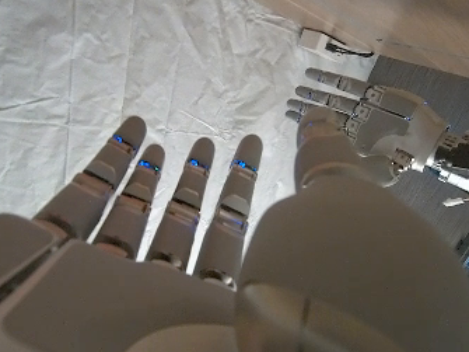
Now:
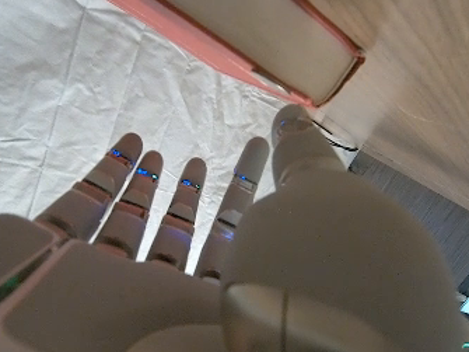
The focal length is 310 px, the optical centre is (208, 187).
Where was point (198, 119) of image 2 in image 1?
[206, 53]
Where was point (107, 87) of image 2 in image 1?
[112, 33]
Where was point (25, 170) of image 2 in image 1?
[54, 129]
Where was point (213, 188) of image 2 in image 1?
[232, 123]
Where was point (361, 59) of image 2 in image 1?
out of view
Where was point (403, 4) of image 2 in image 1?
out of view
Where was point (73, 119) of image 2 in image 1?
[87, 72]
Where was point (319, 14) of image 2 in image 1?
out of view
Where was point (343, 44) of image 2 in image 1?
out of view
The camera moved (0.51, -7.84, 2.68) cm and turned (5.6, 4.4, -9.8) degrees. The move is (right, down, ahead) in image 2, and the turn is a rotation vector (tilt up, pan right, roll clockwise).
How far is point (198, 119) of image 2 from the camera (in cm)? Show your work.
Match in image 1: (206, 53)
Lens distortion: small, but non-square pixels can throw off triangulation
Estimated depth ~ 77.2 cm
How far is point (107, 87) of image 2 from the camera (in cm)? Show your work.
Match in image 1: (112, 33)
Lens distortion: small, but non-square pixels can throw off triangulation
Estimated depth ~ 62.9 cm
